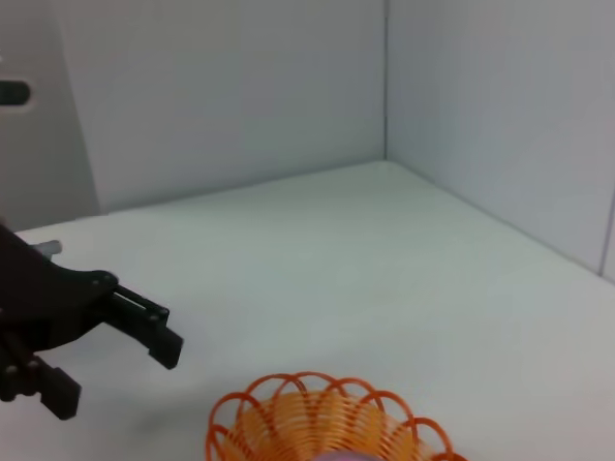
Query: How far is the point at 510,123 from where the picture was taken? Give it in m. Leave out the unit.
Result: 0.637
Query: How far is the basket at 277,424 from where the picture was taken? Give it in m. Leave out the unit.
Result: 0.392
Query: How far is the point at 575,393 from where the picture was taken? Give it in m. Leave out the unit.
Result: 0.430
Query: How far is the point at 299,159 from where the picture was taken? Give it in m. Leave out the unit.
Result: 0.836
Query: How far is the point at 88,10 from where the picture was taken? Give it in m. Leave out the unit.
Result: 0.683
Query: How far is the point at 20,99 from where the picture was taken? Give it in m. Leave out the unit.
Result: 0.382
